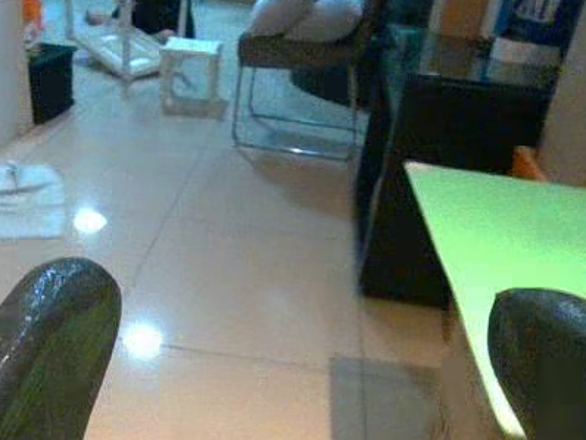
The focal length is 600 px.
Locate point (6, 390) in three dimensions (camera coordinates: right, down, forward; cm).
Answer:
(-3.2, 1.9, 6.4)

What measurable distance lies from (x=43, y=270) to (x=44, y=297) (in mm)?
13

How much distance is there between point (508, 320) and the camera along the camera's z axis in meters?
0.098

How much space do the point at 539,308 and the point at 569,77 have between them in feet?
3.406

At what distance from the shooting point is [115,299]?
3.88 inches

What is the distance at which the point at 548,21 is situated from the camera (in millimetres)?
1278

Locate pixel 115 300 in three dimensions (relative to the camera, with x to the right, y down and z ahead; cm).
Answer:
(-3.0, 1.4, 9.9)

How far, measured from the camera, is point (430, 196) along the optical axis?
0.673 m

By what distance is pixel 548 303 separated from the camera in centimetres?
9.0

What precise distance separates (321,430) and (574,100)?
2.238 feet

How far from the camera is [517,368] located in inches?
3.70

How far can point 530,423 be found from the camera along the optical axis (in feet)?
0.304

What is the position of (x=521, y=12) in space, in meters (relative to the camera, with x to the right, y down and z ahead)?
(0.488, -0.443, 1.323)

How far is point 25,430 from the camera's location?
0.065 meters

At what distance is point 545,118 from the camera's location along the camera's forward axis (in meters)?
1.073
